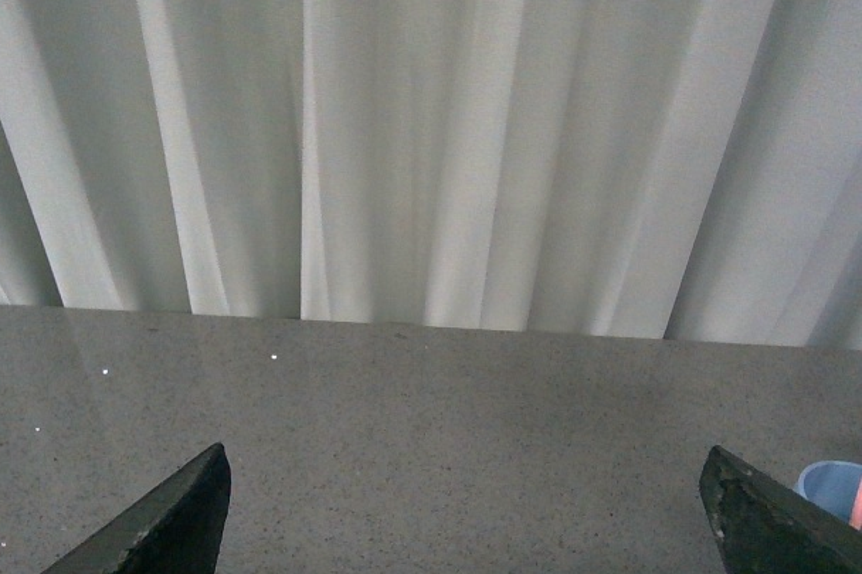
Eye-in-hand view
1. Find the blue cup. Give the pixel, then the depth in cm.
(823, 484), 35.3 cm
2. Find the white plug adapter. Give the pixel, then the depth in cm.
White plug adapter not found
